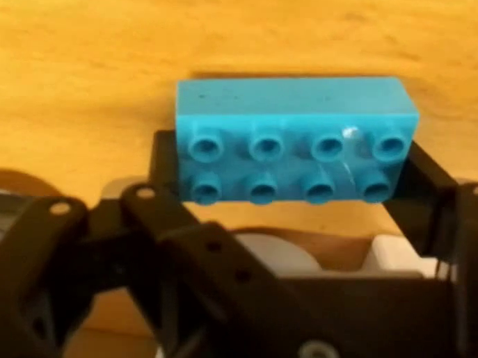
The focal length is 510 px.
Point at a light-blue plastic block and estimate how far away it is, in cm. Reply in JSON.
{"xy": [289, 139], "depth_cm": 14.1}
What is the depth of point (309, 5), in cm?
13.6
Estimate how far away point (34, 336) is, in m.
0.080
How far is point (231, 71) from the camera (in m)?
0.149
